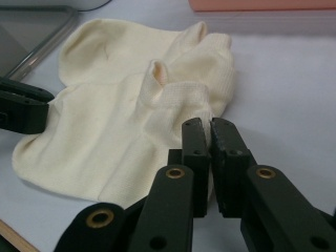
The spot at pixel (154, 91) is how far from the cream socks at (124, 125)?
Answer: 3 cm
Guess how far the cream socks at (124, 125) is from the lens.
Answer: 13 cm
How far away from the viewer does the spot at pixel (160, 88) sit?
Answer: 11 cm
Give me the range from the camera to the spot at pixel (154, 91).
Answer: 11 cm
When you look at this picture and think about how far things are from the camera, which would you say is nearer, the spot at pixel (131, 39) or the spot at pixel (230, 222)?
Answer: The spot at pixel (230, 222)
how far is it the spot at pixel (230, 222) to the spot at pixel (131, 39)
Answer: 16 cm
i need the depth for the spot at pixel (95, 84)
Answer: 17 cm
